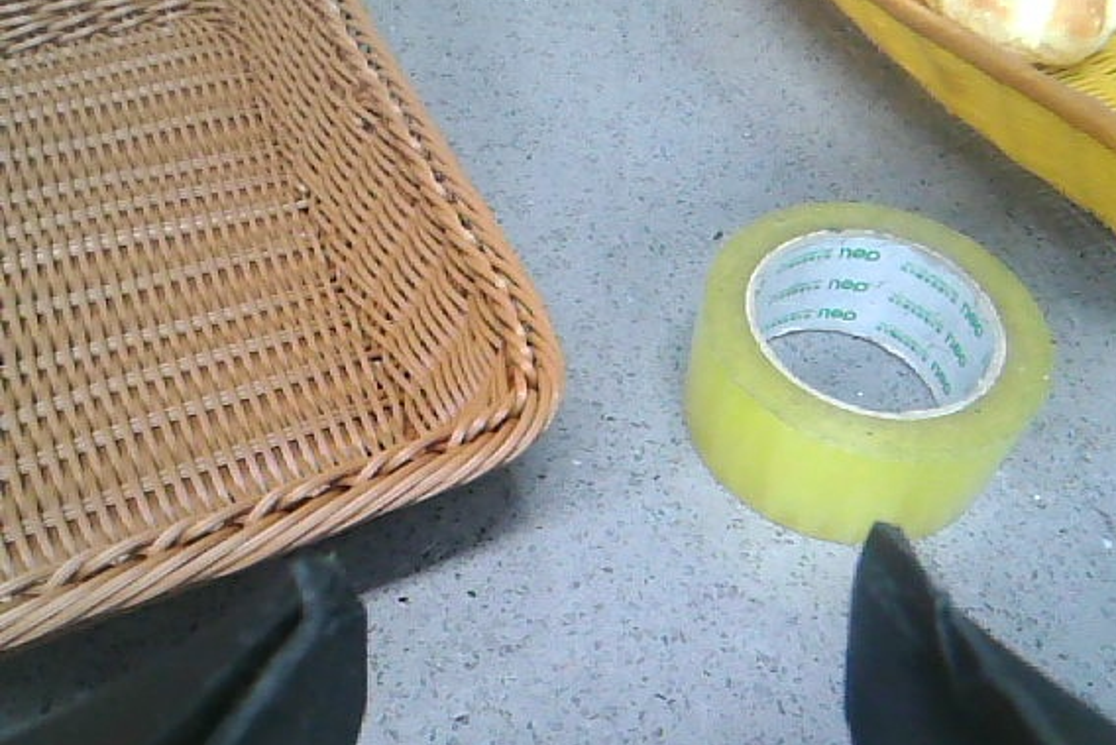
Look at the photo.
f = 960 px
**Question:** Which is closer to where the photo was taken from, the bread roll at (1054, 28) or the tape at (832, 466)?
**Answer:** The tape

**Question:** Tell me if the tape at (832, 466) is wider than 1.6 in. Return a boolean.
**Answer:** True

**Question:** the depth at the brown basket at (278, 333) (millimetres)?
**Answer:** 326 mm

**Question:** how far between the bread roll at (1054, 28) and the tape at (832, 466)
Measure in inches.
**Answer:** 11.0 in

